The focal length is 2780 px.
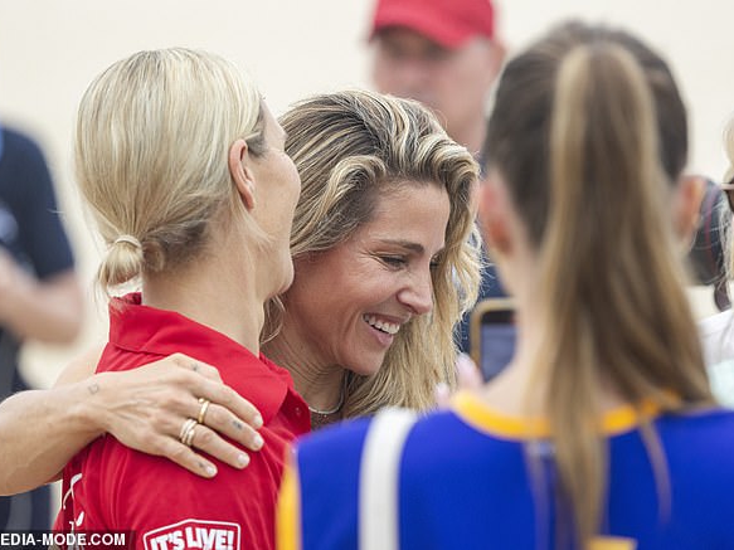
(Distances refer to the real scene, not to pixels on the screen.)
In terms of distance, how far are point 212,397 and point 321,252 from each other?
1259 mm

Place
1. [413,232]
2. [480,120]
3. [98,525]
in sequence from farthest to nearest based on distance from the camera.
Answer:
[480,120] > [413,232] > [98,525]

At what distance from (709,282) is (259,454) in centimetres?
171

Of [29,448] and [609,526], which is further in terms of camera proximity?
[29,448]

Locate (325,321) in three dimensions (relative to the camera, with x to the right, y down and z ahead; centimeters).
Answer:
(-8, 9, 535)

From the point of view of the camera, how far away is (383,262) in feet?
17.5

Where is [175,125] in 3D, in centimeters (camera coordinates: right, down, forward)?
(-29, -23, 423)

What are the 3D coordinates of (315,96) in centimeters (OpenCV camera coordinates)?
(-10, -36, 561)

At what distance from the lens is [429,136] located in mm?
5492

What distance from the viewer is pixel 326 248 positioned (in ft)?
17.5

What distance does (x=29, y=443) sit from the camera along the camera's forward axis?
14.8ft

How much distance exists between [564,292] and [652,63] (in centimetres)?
27

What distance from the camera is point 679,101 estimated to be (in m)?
2.92

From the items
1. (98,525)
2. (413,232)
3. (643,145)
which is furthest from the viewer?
(413,232)

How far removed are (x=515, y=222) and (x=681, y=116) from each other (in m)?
0.21

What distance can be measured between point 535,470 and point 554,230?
0.79 ft

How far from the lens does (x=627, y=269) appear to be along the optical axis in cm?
280

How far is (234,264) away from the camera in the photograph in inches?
174

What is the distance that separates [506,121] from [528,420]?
1.12ft

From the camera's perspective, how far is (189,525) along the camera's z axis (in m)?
3.91

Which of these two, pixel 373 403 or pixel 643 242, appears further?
pixel 373 403

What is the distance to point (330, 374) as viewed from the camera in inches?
218

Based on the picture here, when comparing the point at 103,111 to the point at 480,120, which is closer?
the point at 103,111
